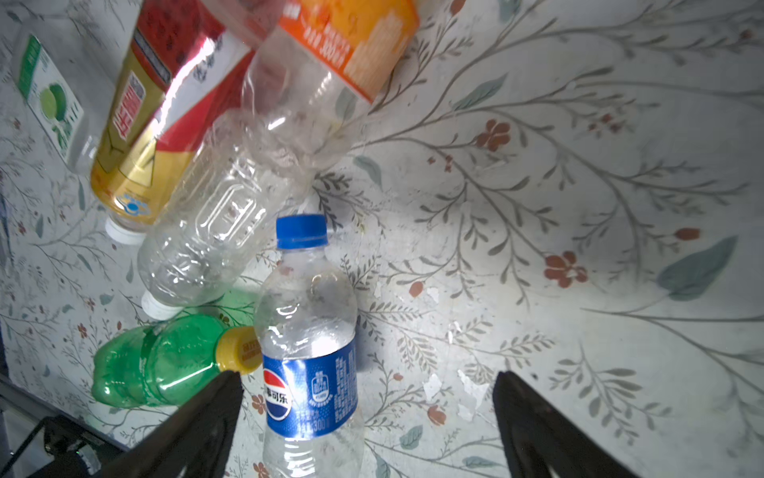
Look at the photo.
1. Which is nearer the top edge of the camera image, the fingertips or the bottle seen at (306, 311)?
The bottle seen at (306, 311) is nearer the top of the camera image than the fingertips.
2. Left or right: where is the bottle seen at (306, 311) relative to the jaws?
My answer: left.
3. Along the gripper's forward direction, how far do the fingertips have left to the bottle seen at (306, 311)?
Around 0.048 m forward.
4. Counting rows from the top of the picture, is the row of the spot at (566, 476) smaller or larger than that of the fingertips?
The row number is larger for the spot at (566, 476).
